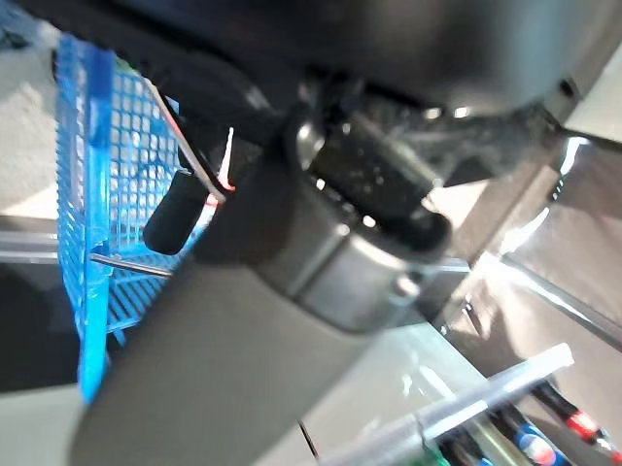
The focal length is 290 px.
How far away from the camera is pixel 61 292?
0.491 m

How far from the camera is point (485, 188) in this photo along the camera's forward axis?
3.932 ft

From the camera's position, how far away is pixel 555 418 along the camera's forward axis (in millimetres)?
750

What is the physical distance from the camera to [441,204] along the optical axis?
47.07 inches

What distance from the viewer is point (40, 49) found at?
41.8 cm

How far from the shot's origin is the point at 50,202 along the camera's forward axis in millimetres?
525

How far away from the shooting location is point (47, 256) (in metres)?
0.451

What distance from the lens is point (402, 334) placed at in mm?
1168

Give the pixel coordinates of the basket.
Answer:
(96,194)
